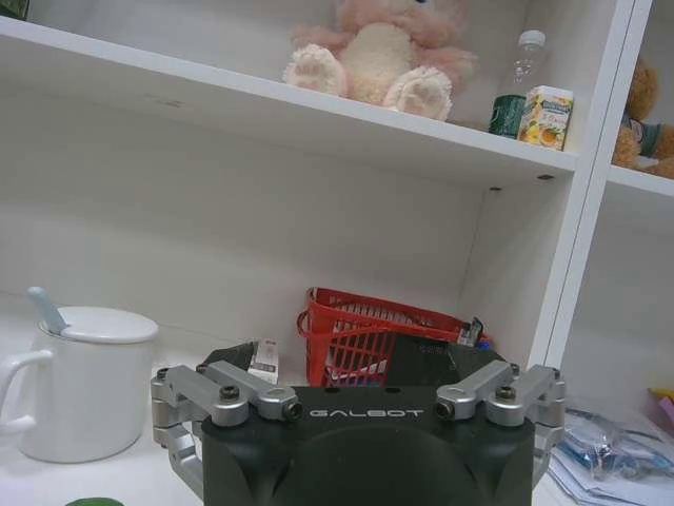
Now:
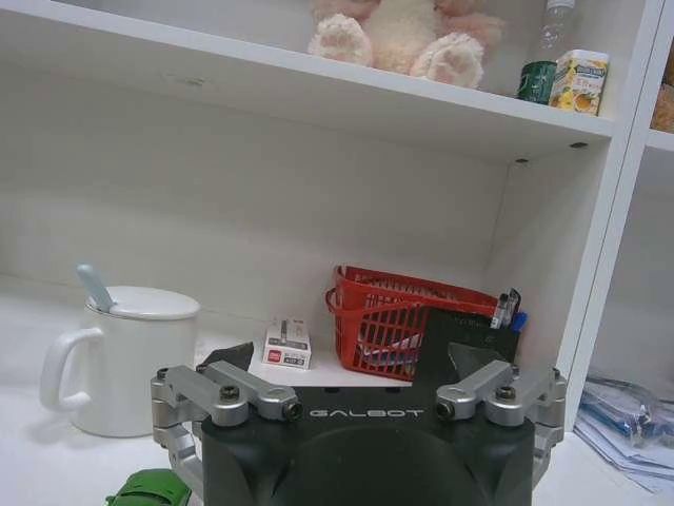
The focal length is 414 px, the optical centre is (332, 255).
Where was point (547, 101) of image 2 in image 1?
[516, 134]
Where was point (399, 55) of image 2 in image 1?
[374, 84]
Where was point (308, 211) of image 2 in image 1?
[284, 232]
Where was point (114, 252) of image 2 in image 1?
[88, 267]
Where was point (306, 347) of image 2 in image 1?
[274, 369]
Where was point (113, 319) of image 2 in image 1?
[65, 342]
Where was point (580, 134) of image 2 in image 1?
[545, 167]
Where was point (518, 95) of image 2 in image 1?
[490, 126]
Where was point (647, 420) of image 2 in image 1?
[607, 452]
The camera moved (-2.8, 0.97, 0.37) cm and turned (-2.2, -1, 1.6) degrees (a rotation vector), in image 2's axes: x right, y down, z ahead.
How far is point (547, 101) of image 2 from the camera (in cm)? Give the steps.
In image 1: (516, 134)
Lens distortion: small
Corrected for the turn = (516, 134) rotated by (2.2, 1, -1.6) degrees = (523, 110)
Shift in x = 523 - 547 = -24 px
Pixels from centre = 523 - 332 = 191 px
Depth = (focal length · move right - pixels from centre · move ahead) / shift = (414 · (-2.8) - 191 · 0.37) / (-24) = (-1159.2 - 70.67) / (-24) = -1229.87 / (-24) = 51.2 cm
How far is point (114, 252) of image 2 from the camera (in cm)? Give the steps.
In image 1: (88, 267)
Lens distortion: small
Corrected for the turn = (88, 267) rotated by (2.2, 1, -1.6) degrees = (98, 258)
Shift in x = 98 - 114 = -16 px
Pixels from centre = 98 - 332 = -234 px
Depth = (focal length · move right - pixels from centre · move ahead) / shift = (414 · (-2.8) - (-234) · 0.37) / (-16) = (-1159.2 - (-86.58)) / (-16) = -1072.62 / (-16) = 67.0 cm
